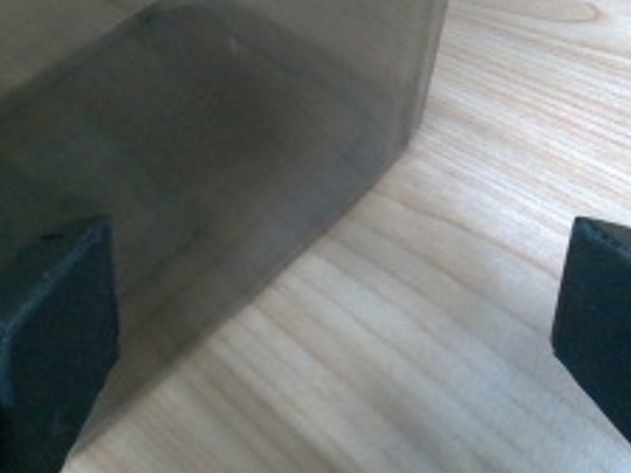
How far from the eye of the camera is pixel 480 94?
18.9 cm

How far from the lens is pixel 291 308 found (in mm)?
154

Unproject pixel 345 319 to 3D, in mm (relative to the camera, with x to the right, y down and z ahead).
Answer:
(7, 20, 151)

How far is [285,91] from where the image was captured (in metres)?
0.123

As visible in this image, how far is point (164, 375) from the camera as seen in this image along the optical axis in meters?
0.147

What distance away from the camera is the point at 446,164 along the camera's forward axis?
17.5 centimetres

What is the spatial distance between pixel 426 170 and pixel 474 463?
7.9 centimetres

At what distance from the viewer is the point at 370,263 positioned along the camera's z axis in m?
0.159

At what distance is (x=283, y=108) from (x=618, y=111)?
10.9cm

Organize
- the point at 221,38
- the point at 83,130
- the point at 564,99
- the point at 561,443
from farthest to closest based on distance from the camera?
1. the point at 564,99
2. the point at 561,443
3. the point at 221,38
4. the point at 83,130

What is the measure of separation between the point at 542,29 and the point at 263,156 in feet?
0.402

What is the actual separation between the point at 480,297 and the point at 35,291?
4.35 inches

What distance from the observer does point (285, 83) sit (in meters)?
0.122

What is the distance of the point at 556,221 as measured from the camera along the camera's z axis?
162mm

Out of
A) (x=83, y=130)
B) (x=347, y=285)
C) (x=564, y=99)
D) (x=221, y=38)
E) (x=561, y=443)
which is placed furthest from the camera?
(x=564, y=99)

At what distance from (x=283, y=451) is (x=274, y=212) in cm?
5.4

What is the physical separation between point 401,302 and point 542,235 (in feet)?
0.134

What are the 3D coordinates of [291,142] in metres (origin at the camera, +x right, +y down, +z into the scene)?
(-0.005, -0.021, 0.133)

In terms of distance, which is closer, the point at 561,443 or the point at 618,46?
the point at 561,443

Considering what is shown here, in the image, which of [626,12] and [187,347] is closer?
[187,347]

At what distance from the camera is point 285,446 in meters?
0.136

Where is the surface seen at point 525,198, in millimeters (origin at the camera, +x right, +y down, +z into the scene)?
(55, -10, 167)

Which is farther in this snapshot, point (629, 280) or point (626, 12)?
point (626, 12)
